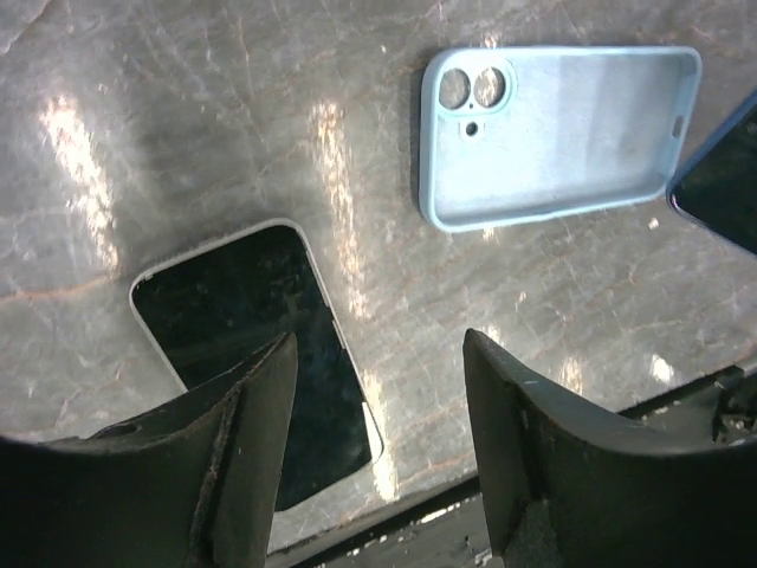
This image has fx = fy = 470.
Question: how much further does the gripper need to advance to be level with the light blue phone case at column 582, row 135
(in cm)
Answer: Looks like 12.4 cm.

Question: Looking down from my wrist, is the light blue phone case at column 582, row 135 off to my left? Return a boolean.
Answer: False

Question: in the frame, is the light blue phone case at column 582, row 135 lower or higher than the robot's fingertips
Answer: The light blue phone case at column 582, row 135 is higher in the frame.

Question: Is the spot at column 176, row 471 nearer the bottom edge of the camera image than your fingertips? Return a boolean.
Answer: True.

